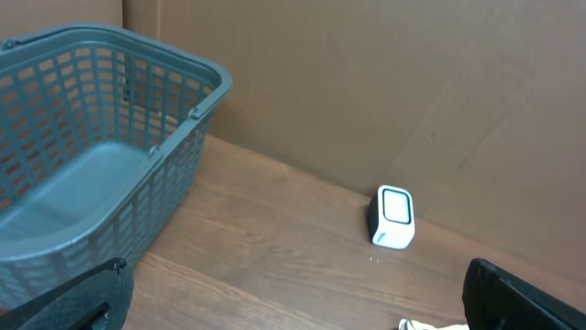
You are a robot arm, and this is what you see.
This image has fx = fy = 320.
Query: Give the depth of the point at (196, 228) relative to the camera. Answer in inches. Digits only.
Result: 24.6
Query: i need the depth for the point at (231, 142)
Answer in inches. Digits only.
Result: 34.3
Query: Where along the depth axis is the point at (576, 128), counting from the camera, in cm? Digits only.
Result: 61.1
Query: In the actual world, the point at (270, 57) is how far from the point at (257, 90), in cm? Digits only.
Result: 9.1
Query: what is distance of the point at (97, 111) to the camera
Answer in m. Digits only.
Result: 0.663
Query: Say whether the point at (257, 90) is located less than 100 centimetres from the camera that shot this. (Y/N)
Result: Y
